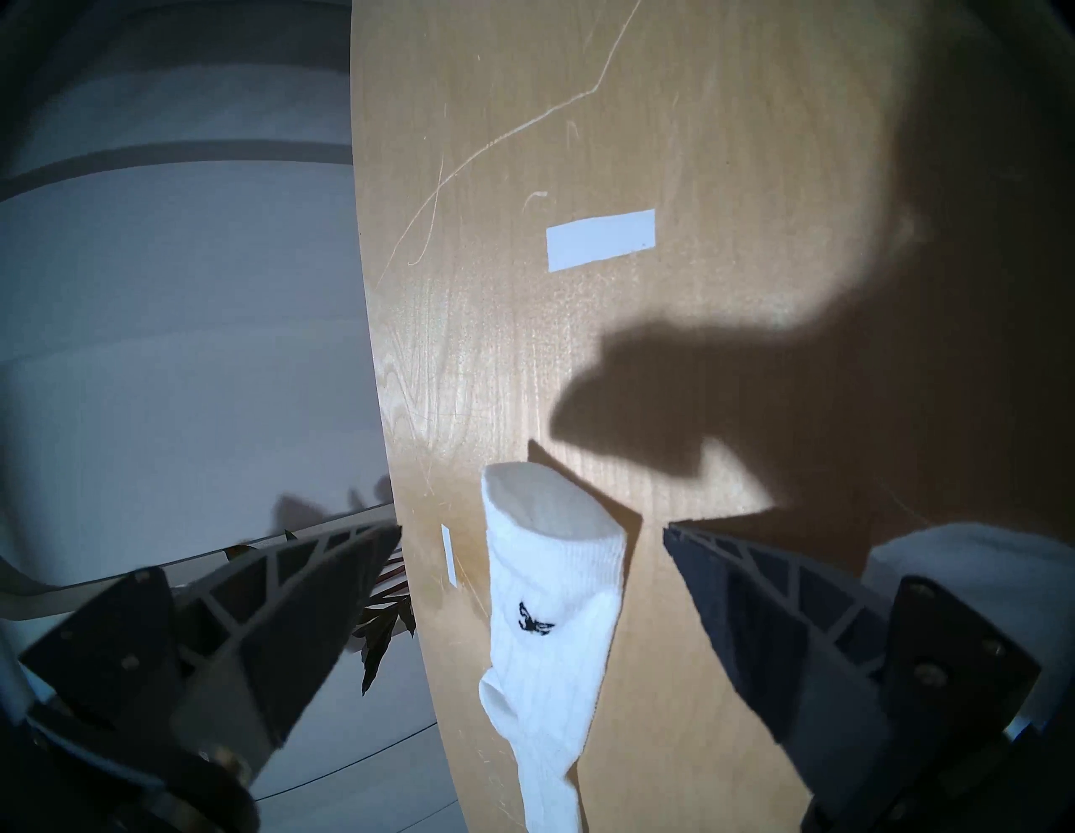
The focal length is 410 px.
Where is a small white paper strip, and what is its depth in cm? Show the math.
Location: (599, 239)
Edges: (596, 217), (606, 259)
Apparent size = √((606 − 596)² + (259 − 217)²) = 43 px
Physical size ≈ 1.3 cm
Distance from the camera = focal length × physical size ÷ apparent size = 410 × 1.3 ÷ 43 = 12.4 cm
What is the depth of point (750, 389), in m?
0.093
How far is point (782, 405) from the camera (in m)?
0.088
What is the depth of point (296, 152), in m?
1.306
